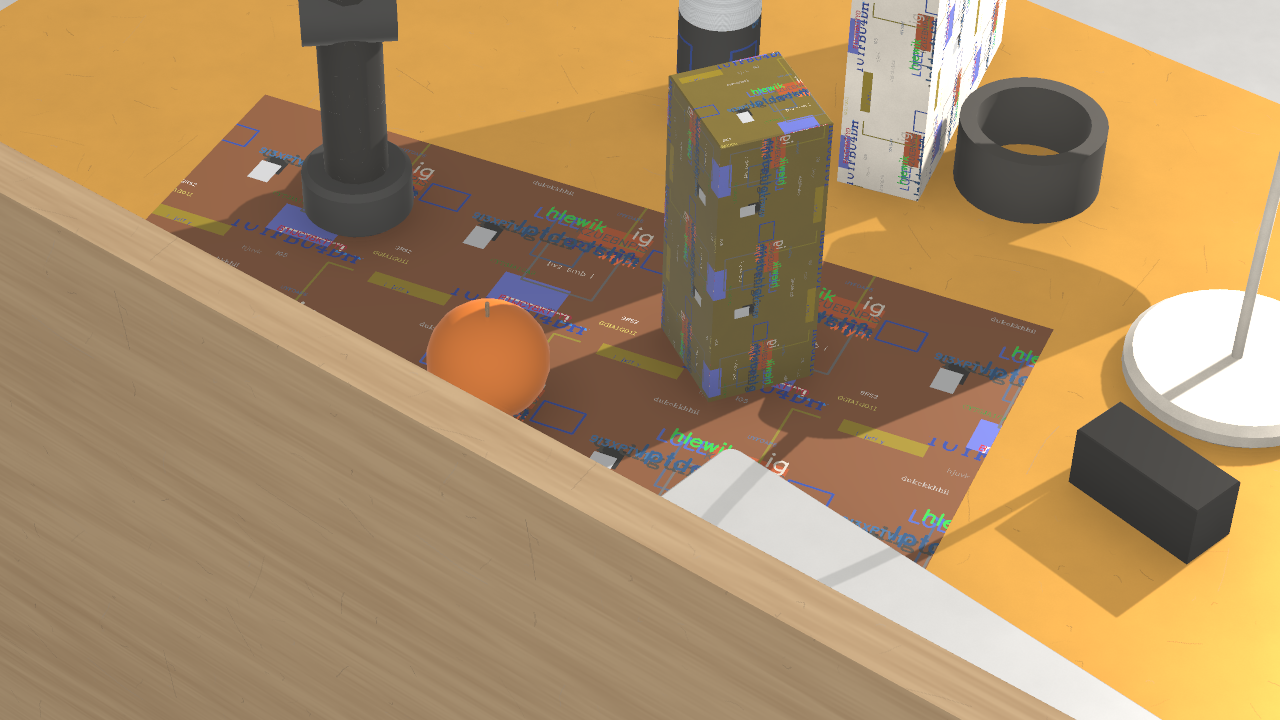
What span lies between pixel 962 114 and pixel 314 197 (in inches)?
16.93

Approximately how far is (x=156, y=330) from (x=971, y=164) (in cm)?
98.8

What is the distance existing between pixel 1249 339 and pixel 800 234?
0.994 ft

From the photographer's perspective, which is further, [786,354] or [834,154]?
[834,154]

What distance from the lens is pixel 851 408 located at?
171.6cm

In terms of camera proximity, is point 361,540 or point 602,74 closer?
point 361,540

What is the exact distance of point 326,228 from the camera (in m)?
1.83

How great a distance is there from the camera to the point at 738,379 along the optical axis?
171.3cm

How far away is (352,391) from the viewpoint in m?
0.90

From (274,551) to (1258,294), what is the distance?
3.142ft

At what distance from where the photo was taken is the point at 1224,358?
173.0cm

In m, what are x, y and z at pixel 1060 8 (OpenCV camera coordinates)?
(0.513, -0.429, 3.434)

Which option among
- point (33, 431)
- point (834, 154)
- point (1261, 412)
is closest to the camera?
point (33, 431)

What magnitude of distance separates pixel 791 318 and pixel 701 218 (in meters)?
0.10

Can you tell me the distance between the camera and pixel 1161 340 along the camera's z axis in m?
1.74

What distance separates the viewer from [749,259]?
1.65 m

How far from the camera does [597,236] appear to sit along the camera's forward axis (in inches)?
72.28

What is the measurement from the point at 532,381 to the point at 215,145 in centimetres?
35.9

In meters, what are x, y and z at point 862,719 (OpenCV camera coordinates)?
(0.065, 0.105, 0.821)

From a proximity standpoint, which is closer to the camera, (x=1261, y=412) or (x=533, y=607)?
(x=533, y=607)

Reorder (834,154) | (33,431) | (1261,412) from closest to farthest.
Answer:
(33,431) → (1261,412) → (834,154)

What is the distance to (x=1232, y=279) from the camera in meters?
1.82

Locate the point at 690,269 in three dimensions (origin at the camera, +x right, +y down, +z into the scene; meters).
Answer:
(0.030, -0.054, 1.688)
